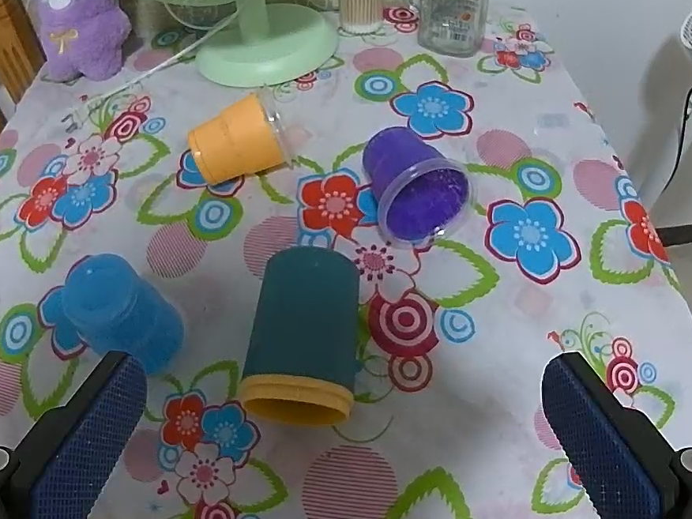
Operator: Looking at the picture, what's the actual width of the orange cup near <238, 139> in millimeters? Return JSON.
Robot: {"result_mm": 74}
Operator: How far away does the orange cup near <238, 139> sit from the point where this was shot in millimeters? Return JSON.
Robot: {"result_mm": 392}
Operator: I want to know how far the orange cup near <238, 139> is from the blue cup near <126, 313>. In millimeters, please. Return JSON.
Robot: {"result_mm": 179}
